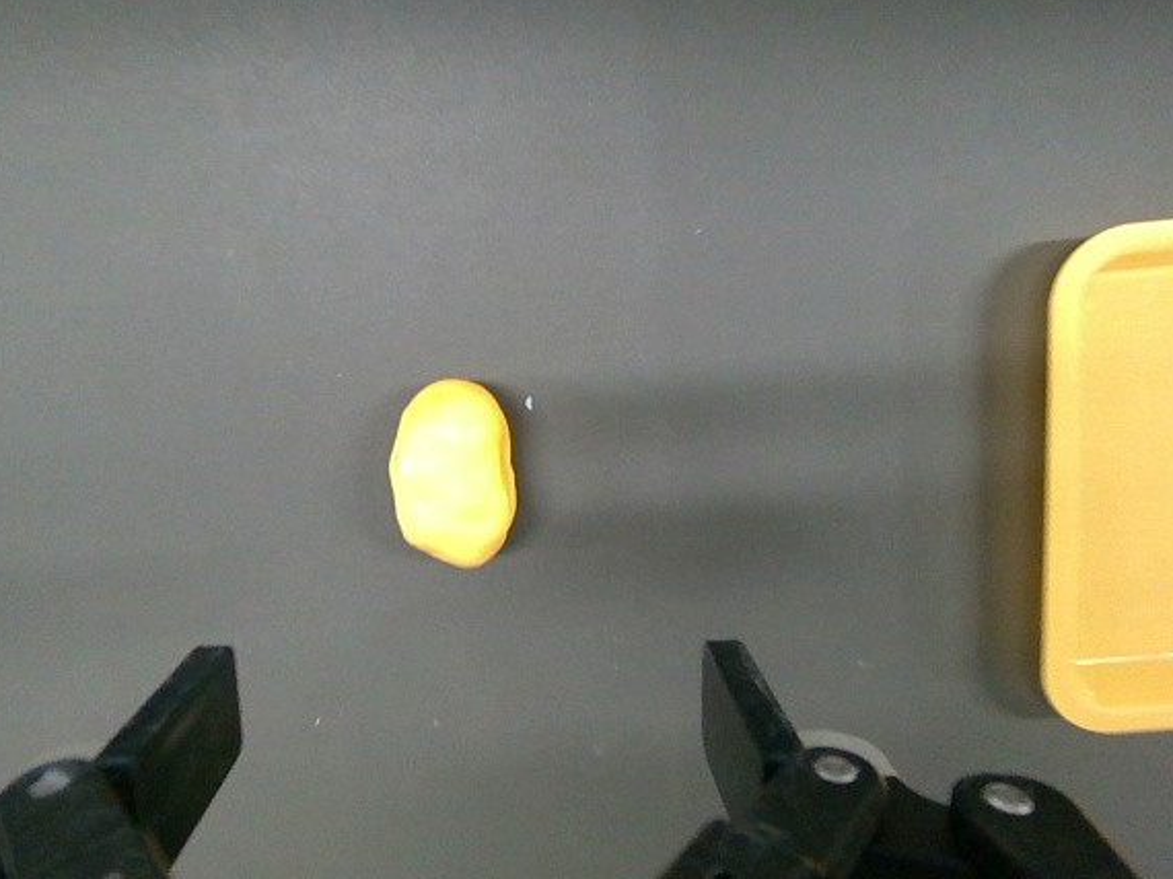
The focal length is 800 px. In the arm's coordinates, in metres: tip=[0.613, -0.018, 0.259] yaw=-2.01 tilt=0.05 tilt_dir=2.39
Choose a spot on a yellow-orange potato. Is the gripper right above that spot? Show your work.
Yellow-orange potato: pixel (457, 474)
Spot straight below the gripper: (509, 458)
Error right in the image ~ -0.023 m
Error up in the image ~ -0.004 m
Image right, in the arm's axes = (cos(yaw), sin(yaw)) = (cos(-2.01), sin(-2.01)) = (-0.425, -0.905)
Image up, in the arm's axes = (-sin(yaw), cos(yaw)) = (0.905, -0.425)
Move = error right * image right + error up * image up = -0.023 * (-0.425, -0.905) + (-0.004) * (0.905, -0.425) = (0.006, 0.023) m
New position = tip + move = (0.613, -0.018) + (0.006, 0.023) = (0.619, 0.005) m
Distance to move = sqrt(0.006**2 + 0.023**2) = 0.024 m
Lined up (within 0.02 m)? 0.024 >= 0.02, so no
